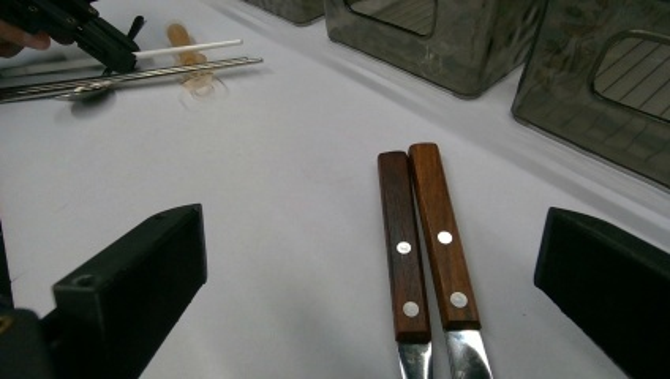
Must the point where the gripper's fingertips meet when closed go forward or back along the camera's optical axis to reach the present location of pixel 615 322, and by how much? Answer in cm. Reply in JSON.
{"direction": "back", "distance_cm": 4.3}

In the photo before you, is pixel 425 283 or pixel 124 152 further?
pixel 124 152

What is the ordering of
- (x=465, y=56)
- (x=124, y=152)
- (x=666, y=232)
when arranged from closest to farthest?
(x=666, y=232)
(x=465, y=56)
(x=124, y=152)

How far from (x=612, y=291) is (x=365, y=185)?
0.12 m

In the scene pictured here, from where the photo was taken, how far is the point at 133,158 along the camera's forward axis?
223mm

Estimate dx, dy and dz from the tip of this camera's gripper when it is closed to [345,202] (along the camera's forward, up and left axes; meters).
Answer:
(0.064, 0.000, 0.003)

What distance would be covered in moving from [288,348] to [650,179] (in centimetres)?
18.1

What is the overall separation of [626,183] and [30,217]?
1.047 feet

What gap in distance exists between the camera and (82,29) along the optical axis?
0.27m

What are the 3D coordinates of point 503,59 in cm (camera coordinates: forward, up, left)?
(21.0, 8.0, -10.4)

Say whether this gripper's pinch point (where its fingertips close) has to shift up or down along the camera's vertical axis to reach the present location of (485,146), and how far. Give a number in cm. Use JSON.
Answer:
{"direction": "up", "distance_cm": 3.1}

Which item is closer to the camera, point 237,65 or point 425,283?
point 425,283

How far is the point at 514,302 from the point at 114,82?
0.32 meters

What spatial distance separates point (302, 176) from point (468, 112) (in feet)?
0.35

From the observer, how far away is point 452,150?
190mm

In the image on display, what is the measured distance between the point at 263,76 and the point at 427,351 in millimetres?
227

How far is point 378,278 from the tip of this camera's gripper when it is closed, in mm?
48

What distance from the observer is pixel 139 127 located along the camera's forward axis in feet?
0.81

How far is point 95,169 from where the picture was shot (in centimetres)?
22.1

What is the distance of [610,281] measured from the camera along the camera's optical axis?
0.07 meters

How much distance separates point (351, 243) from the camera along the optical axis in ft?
0.52

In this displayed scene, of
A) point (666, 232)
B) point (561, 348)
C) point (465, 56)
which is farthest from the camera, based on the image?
point (465, 56)

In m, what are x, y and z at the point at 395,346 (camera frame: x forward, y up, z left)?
(0.128, -0.059, -0.023)

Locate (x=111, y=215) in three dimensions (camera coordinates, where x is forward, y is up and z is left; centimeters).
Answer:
(19.2, -1.5, 12.6)

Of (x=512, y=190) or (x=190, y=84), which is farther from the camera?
(x=190, y=84)

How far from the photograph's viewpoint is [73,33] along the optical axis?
270 millimetres

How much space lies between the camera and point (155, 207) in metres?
0.19
